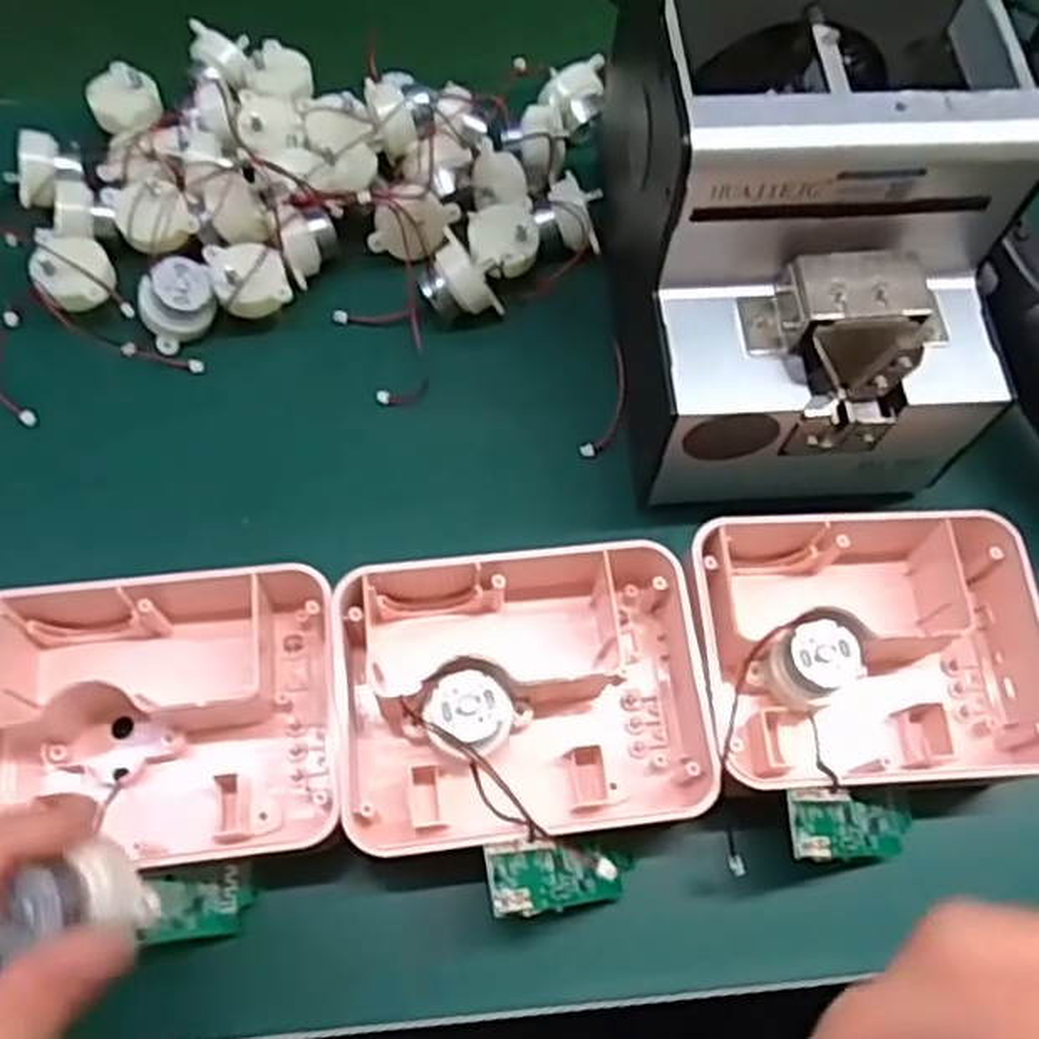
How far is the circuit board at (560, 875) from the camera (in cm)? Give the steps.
Edges: (487, 884), (619, 867)
True span ≈ 4.5 cm
Apparent span = √((619 − 487)² + (884 − 867)²) = 133 px
Focal length ≈ 940 px
Distance = focal length × true span ÷ apparent span = 940 × 4.5 ÷ 133 = 31.8 cm
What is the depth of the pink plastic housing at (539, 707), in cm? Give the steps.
Edges: (337, 694), (707, 694)
True span ≈ 13.6 cm
Apparent span = 707 − 337 = 370 px
Distance = focal length × true span ÷ apparent span = 940 × 13.6 ÷ 370 = 34.6 cm
